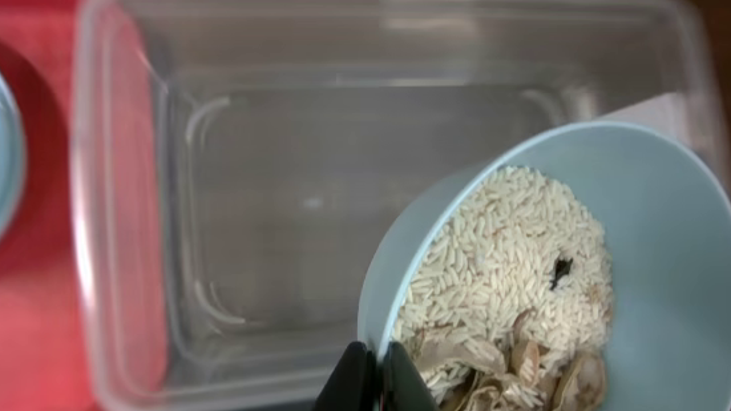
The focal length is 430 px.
Prompt: How do pixel 31,401 and pixel 483,76 compare, which is closer to the camera?
Response: That's pixel 31,401.

Prompt: Find the distance between pixel 85,117 and the camera. Measure in inches.
Response: Estimated at 7.3 inches.

Prompt: Where along the depth axis is pixel 45,278, counting from the camera? Measure in inches.
Response: That's 10.4 inches.

